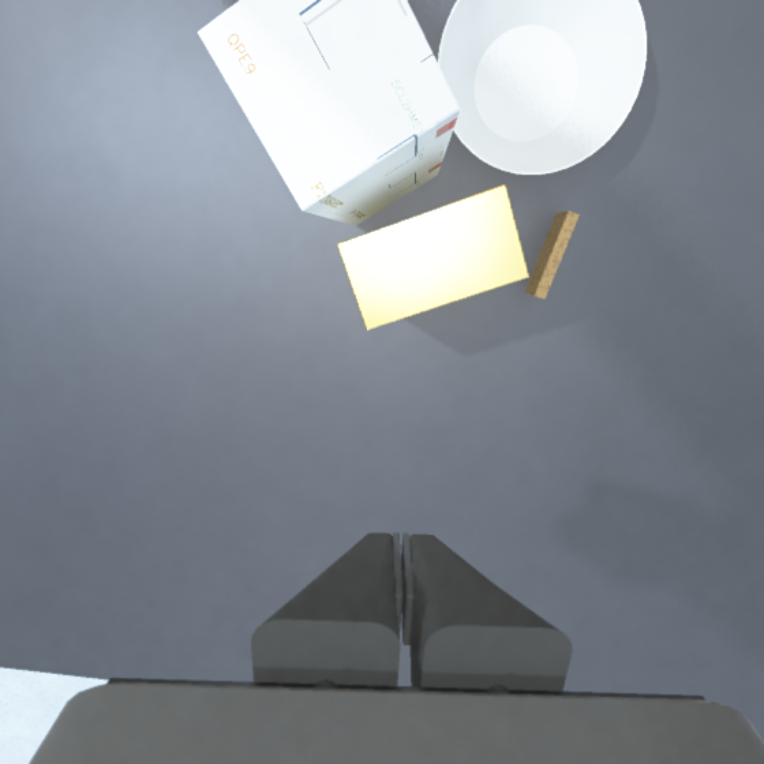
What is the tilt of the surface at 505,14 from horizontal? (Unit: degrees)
55°
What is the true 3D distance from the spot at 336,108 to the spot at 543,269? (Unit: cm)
20.5 cm
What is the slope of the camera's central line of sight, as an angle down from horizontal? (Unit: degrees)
74°
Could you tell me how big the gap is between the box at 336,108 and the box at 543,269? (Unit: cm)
8.9 cm
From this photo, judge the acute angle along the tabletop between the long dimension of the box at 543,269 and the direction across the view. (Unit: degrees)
72°
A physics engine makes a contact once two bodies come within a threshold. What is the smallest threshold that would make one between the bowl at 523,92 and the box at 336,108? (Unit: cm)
1.7 cm
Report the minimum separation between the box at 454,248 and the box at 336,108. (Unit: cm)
1.3 cm
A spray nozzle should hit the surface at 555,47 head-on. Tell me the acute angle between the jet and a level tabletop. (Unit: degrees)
90°
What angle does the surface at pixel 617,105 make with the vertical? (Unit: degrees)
30°
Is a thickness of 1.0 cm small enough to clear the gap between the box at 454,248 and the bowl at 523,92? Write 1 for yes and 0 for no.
1
